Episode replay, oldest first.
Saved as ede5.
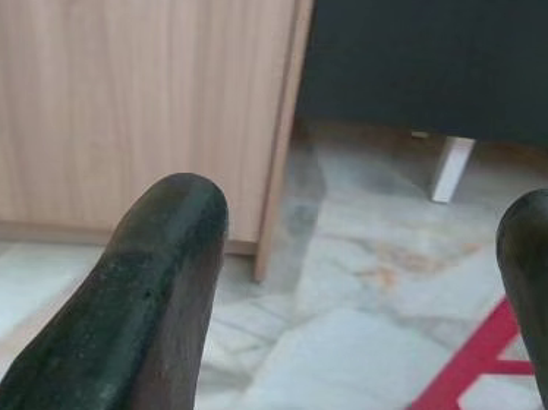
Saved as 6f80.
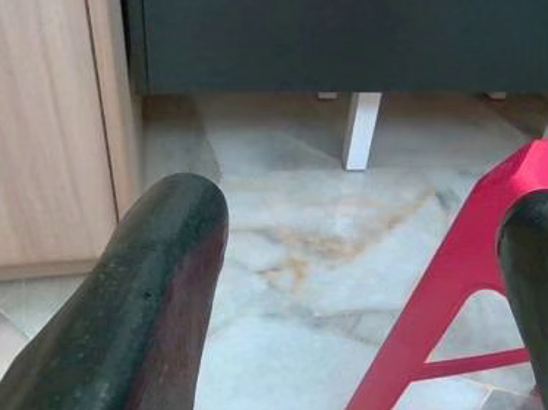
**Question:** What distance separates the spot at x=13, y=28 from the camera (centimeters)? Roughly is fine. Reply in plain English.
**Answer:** I'd say 54 cm.

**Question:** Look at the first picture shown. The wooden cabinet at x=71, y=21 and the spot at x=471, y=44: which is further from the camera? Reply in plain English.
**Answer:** The spot at x=471, y=44 is deeper.

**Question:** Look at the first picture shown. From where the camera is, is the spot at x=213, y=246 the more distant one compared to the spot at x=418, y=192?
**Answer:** Nope.

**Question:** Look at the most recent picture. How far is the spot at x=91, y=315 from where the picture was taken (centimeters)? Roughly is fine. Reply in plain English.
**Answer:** Estimated at 7 cm.

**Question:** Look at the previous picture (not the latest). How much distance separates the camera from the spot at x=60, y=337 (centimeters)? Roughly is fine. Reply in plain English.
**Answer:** 6 cm.

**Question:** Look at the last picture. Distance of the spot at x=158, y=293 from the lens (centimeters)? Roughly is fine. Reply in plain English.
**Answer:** The depth is 7 cm.

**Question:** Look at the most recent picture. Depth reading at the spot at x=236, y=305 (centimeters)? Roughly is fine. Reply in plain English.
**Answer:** That's 84 cm.

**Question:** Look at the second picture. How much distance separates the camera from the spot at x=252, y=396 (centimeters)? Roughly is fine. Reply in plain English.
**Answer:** Roughly 73 cm.

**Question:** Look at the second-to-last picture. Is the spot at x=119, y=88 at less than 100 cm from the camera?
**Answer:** Yep.

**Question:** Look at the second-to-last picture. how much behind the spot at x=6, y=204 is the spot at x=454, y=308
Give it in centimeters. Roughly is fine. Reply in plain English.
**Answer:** By about 13 cm.

